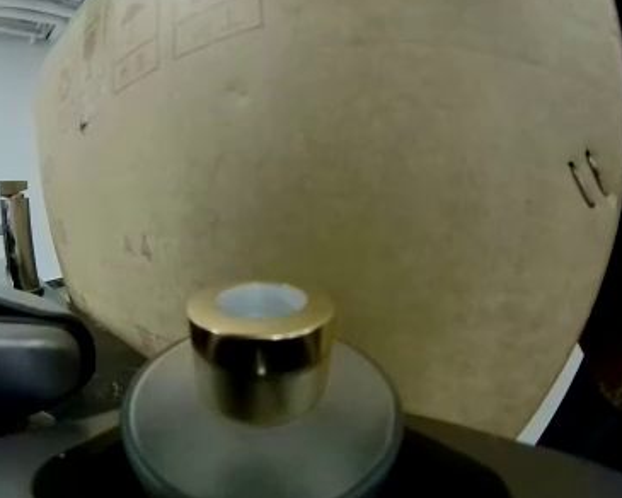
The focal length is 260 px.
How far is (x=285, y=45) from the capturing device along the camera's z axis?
0.278ft

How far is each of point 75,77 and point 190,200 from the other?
0.165 meters

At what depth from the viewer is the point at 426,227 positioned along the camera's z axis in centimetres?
8.6

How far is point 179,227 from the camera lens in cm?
12.6

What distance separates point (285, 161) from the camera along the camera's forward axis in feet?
0.318

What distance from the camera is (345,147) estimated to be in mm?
88

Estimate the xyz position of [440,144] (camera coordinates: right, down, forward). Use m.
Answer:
(0.041, -0.033, 0.078)

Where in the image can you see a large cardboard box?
(348, 110)

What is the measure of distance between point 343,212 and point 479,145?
50mm

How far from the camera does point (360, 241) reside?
0.312ft

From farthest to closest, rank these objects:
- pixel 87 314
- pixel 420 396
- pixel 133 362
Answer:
pixel 87 314 → pixel 133 362 → pixel 420 396

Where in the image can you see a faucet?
(7,237)

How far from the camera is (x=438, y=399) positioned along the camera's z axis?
9.7 centimetres

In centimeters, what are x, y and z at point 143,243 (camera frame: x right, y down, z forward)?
(-10.5, -0.6, 14.3)

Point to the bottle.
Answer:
[263,442]

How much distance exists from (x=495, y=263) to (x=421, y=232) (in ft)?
0.089

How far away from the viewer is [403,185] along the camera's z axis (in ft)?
0.280

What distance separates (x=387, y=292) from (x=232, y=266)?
7.0 centimetres

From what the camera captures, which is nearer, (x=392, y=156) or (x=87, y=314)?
(x=392, y=156)

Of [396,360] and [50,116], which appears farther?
[50,116]
